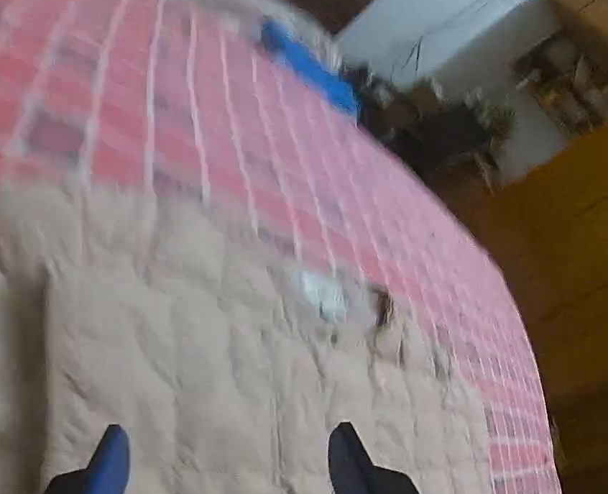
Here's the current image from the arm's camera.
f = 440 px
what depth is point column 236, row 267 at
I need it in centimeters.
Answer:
About 33.5 centimeters from the camera.
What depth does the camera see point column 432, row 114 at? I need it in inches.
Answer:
Approximately 117.2 inches.
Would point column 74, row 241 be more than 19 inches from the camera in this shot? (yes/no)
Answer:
no
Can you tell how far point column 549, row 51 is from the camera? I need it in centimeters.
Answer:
Its depth is about 300.3 centimeters.
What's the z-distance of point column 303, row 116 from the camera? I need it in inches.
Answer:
Close to 25.2 inches.
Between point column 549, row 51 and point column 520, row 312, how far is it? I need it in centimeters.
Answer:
I'd say 229.4 centimeters.
